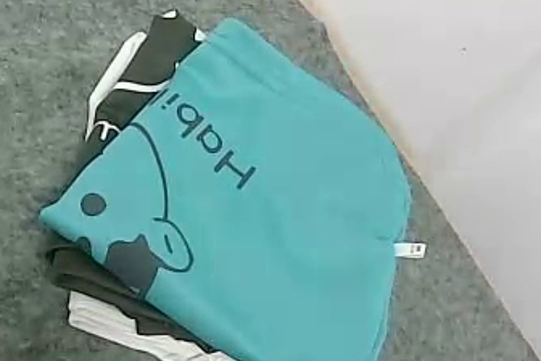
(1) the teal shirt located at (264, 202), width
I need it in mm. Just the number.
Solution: 139
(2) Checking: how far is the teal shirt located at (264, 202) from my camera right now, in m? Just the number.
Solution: 0.328
